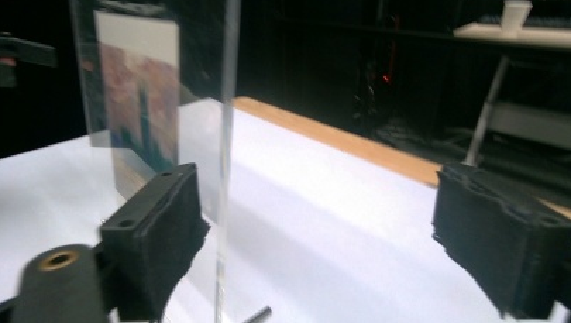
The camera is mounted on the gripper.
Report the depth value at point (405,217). 38.5 centimeters
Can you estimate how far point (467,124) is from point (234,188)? 191.1 centimeters
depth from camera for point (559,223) 5.9 centimeters
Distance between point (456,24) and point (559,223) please 165.9 centimeters
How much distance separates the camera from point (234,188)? 44.2 centimeters
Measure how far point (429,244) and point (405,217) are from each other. 4.8 centimeters
